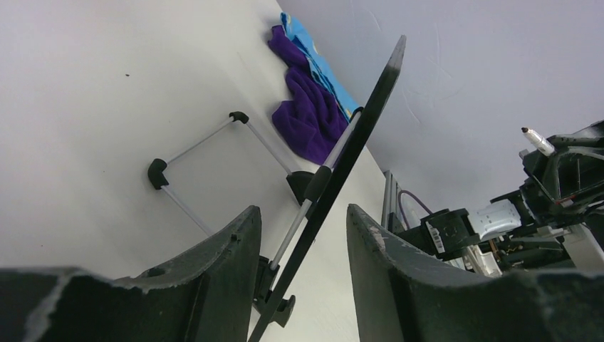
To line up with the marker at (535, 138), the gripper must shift right.
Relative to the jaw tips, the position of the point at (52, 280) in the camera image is lower.
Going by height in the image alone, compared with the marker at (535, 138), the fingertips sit lower.
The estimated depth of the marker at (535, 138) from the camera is 10.3 inches.
